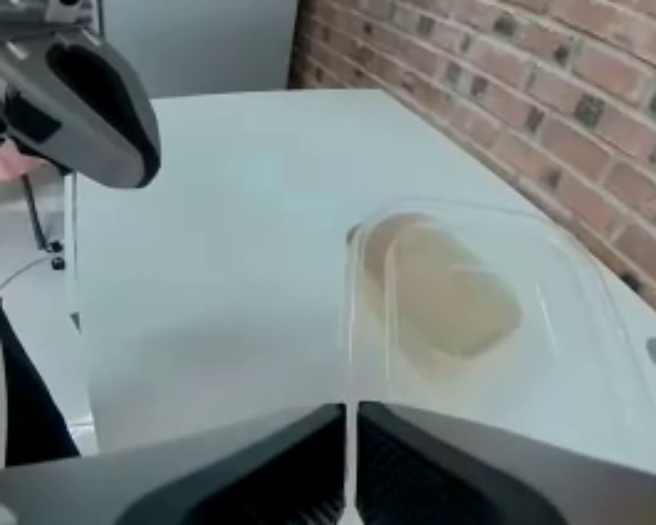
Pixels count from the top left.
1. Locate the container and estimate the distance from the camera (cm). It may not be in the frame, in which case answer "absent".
(441, 293), 36 centimeters
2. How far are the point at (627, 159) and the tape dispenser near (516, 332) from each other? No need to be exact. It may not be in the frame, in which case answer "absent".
absent
